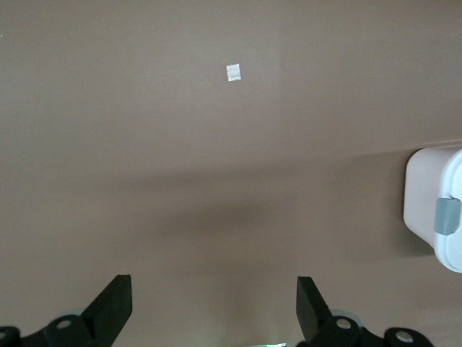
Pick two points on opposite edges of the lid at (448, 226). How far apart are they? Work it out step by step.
Actual size ~ 19.2 cm
Edge pixels: (448, 163), (448, 267)
Size in the image = 267 - 163 = 104 px
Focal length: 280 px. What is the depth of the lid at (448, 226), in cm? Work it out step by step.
Distance from the camera = focal length * actual size / size in the image = 280 * 19.2 / 104 = 51.7 cm
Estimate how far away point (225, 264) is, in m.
0.623
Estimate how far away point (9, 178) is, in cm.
55.7
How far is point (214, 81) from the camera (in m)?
0.524
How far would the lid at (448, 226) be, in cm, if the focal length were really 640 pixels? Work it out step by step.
Distance from the camera = focal length * actual size / size in the image = 640 * 19.2 / 104 = 118.2 cm
